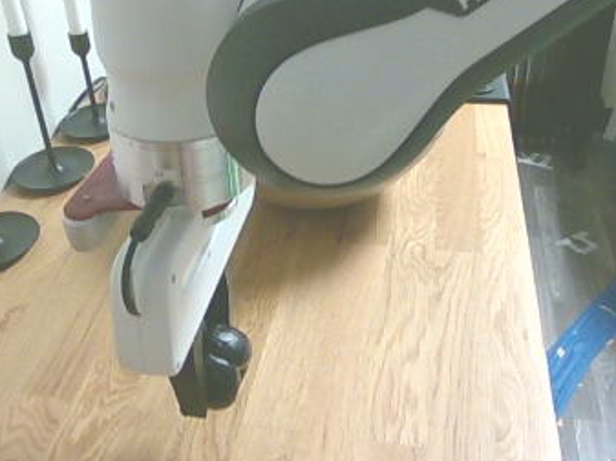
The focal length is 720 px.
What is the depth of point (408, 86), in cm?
29.4
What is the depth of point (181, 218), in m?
0.420
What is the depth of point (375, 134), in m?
0.299
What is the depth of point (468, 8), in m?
0.287
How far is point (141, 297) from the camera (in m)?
0.385
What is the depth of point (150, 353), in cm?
39.8
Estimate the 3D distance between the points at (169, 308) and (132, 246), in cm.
4.1
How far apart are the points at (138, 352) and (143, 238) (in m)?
0.069
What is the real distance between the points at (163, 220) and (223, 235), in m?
0.085
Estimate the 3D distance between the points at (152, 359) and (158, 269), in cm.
5.4
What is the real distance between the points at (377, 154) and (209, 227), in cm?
18.5
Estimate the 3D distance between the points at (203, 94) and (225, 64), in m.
0.087
